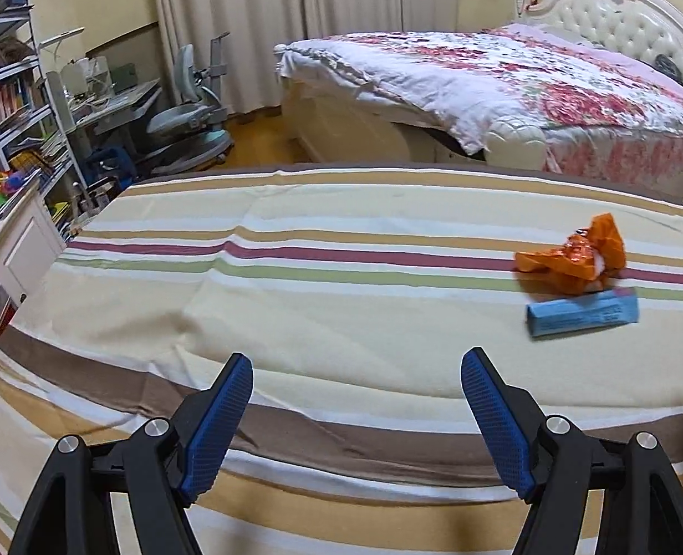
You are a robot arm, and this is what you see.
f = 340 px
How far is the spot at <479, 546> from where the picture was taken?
98 millimeters or so.

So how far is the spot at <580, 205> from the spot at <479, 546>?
I'd say 287 millimeters.

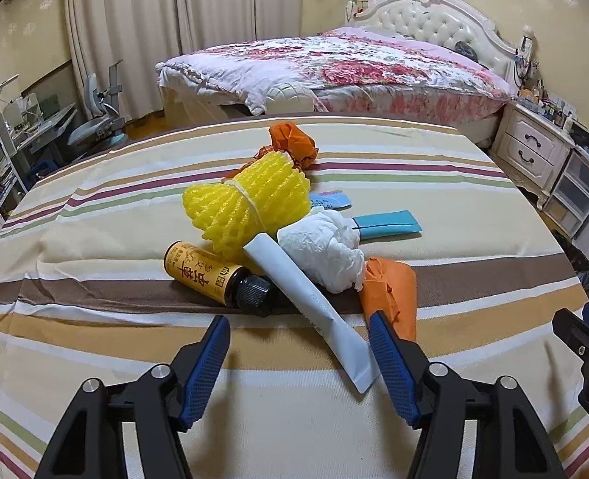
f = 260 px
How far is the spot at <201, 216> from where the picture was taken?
126 millimeters or so.

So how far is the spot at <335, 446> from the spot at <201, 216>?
I'd say 129 millimeters.

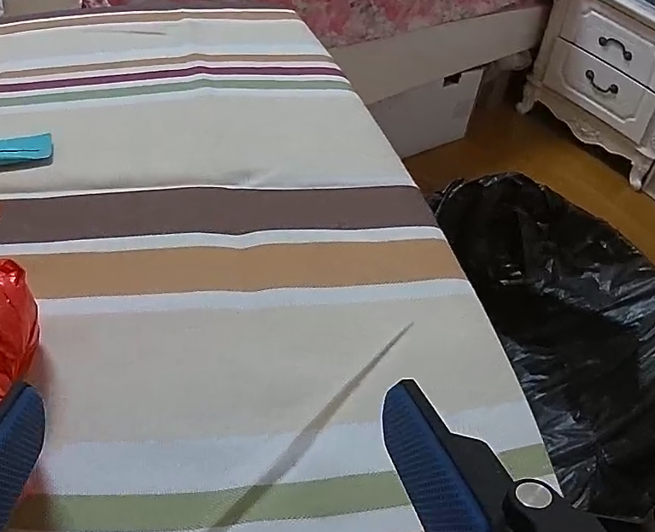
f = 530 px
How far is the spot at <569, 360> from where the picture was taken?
383 millimeters or so.

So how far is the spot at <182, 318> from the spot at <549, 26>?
I'd say 1799 millimeters.

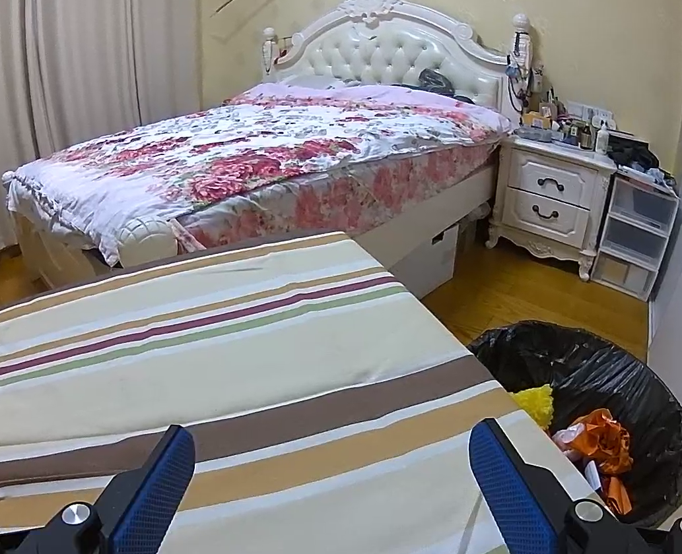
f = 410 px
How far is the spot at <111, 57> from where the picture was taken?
2248 millimeters or so.

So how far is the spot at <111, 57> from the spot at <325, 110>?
I'd say 1832 millimeters.

